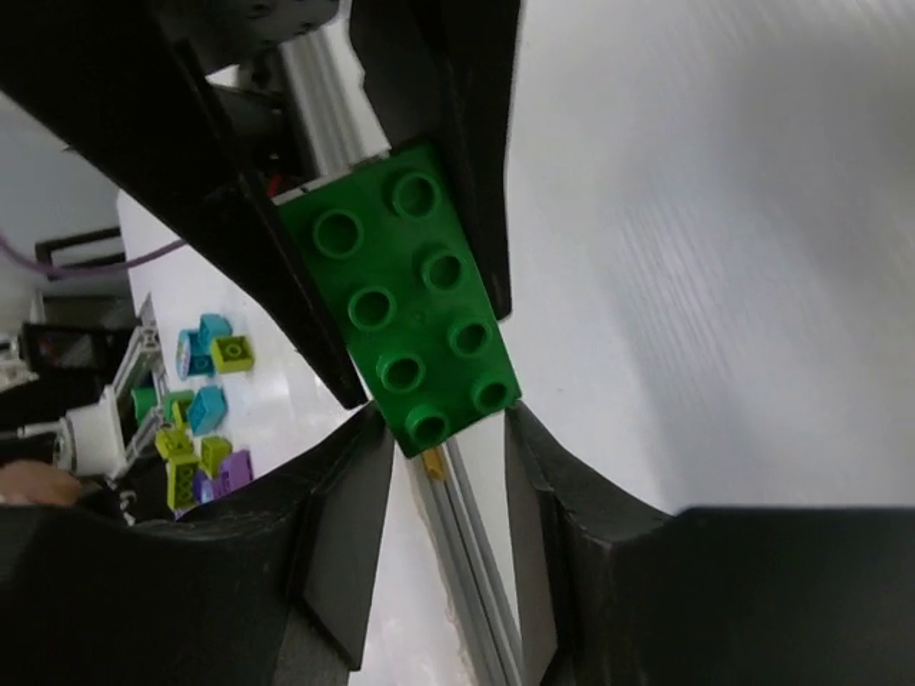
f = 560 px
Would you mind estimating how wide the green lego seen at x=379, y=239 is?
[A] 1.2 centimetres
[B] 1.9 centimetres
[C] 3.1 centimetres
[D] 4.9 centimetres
C

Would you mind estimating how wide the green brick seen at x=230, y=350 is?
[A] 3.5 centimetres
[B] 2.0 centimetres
A

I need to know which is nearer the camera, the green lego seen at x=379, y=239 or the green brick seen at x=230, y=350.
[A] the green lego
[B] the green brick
A

